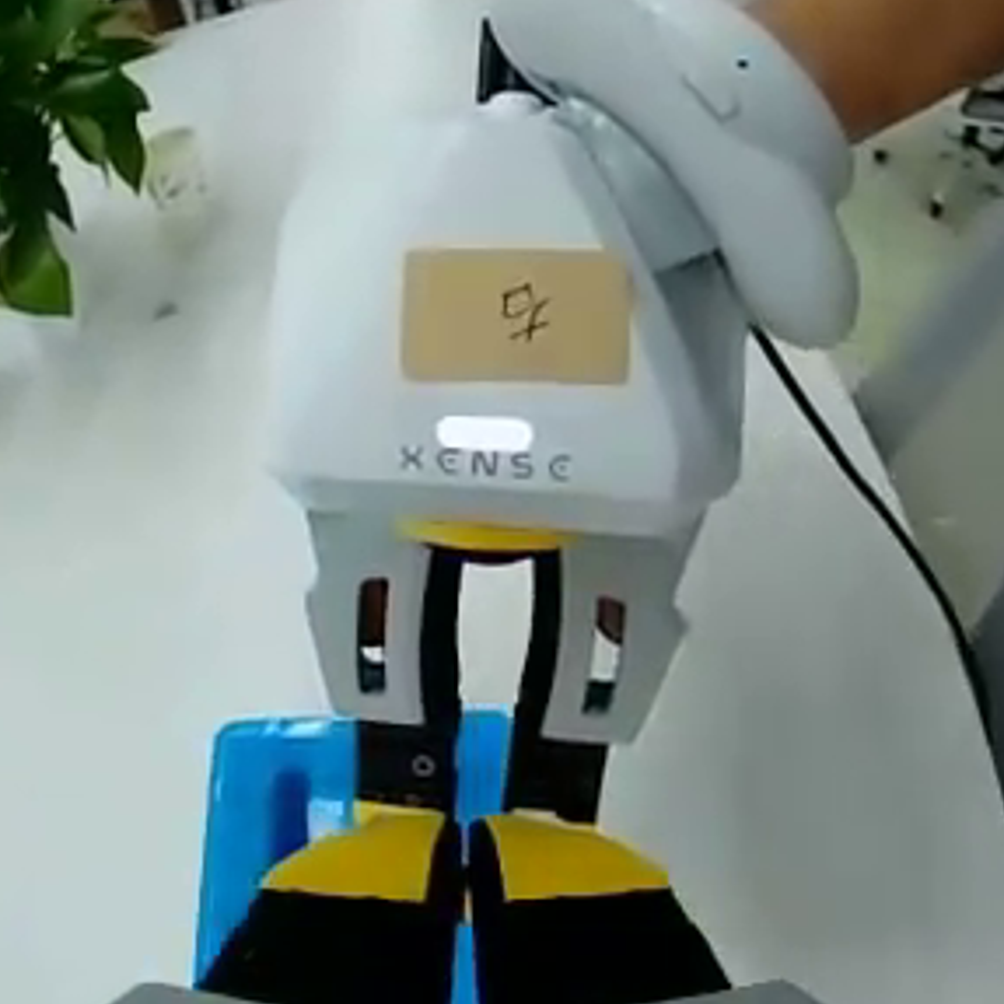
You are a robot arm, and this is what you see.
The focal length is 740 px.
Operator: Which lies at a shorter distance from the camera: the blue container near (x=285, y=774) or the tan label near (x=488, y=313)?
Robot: The tan label
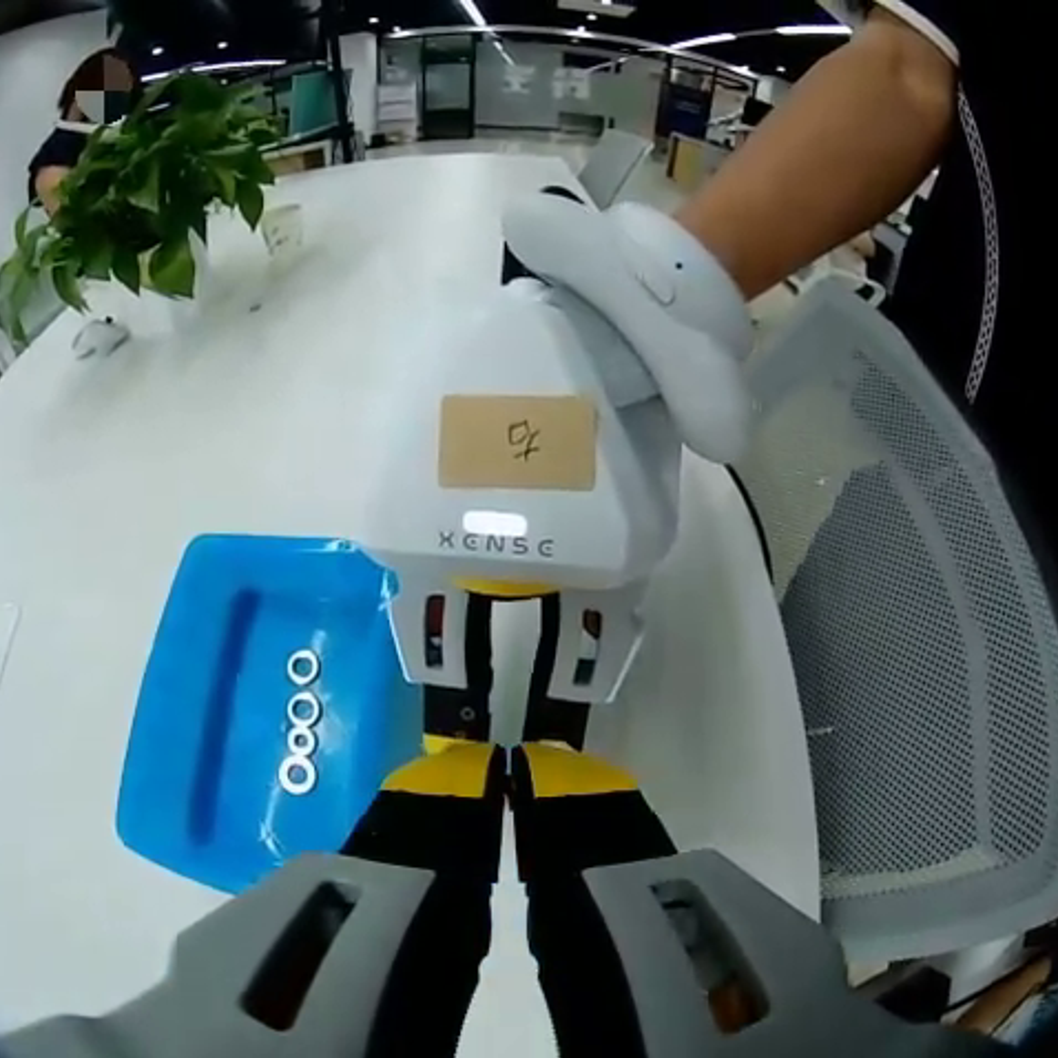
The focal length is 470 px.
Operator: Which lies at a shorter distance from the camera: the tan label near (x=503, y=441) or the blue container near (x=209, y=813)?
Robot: The tan label
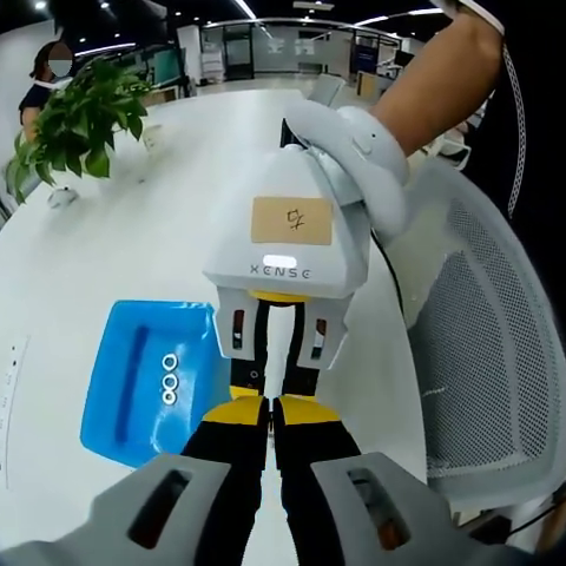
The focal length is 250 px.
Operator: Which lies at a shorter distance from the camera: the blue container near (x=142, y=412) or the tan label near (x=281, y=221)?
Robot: The tan label
